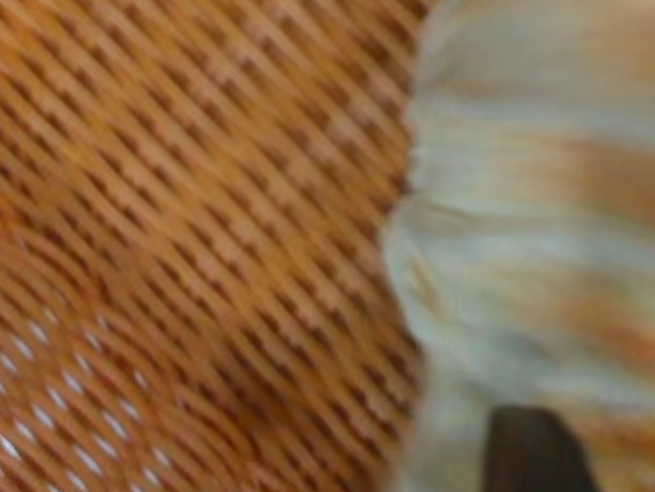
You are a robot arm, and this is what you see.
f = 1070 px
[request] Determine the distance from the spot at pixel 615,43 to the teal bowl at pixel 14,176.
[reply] no teal bowl visible
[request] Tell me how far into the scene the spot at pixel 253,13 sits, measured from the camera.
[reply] about 213 millimeters
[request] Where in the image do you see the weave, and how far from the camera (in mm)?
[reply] 72,190, 221 millimeters
